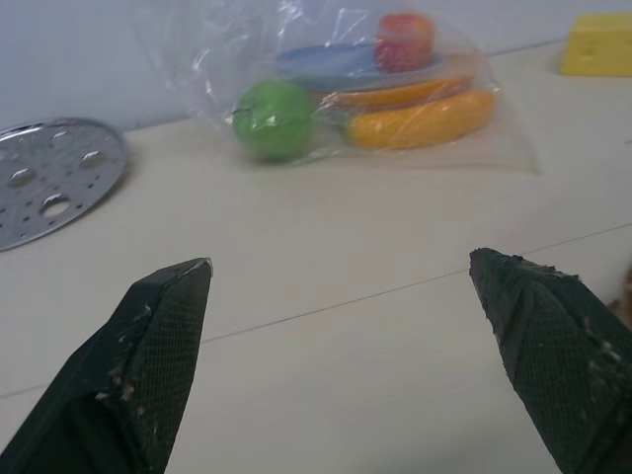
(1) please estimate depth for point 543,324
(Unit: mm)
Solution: The camera is 72 millimeters from point 543,324.
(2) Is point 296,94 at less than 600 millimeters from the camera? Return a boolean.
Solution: True
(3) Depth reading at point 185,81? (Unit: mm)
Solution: Looks like 416 millimeters.
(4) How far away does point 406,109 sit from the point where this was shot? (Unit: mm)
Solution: 368 millimeters.
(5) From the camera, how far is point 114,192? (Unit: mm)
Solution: I'd say 390 millimeters.
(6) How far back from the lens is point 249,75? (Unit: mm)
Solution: Approximately 406 millimeters.
